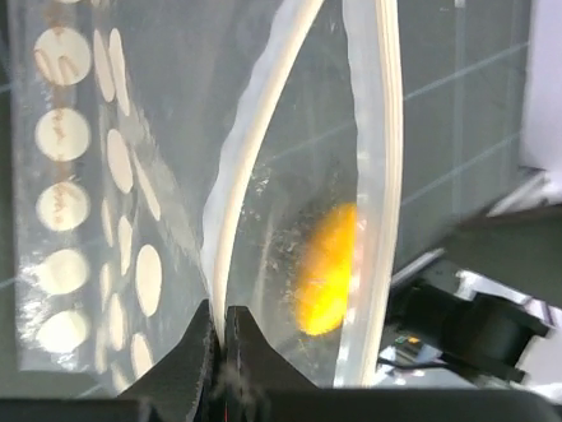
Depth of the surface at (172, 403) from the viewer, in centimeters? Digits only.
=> 7.4
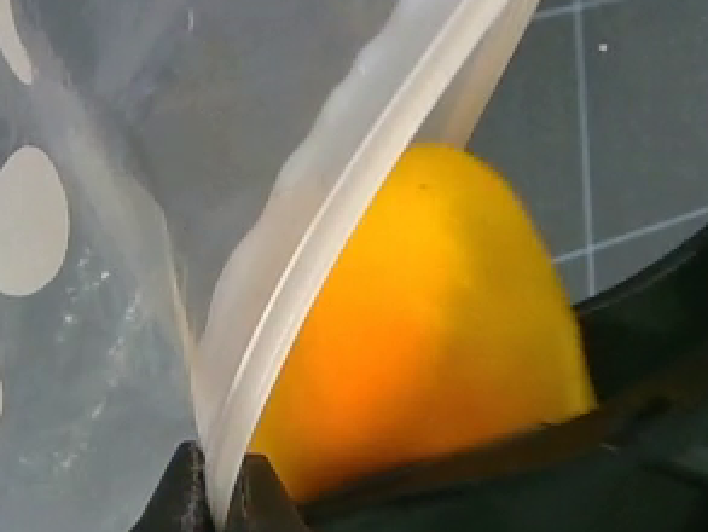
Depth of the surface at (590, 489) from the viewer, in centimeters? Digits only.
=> 13.0
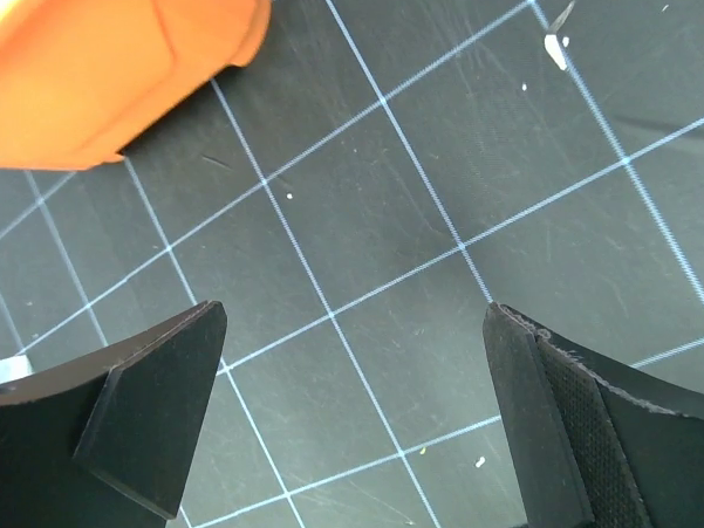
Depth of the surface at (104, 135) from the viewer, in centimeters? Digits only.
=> 31.5
